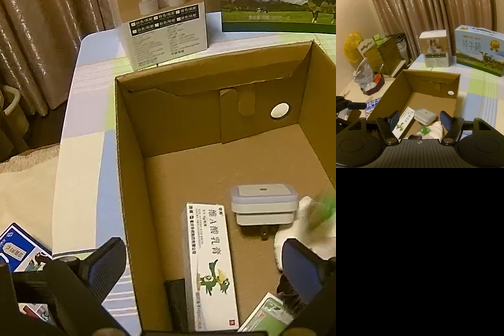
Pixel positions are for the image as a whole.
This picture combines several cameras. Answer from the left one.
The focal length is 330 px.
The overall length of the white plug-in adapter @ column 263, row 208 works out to 6.2 centimeters.
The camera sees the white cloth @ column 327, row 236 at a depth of 27.3 centimeters.
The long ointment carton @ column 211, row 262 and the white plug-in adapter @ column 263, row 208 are 6.8 centimeters apart.
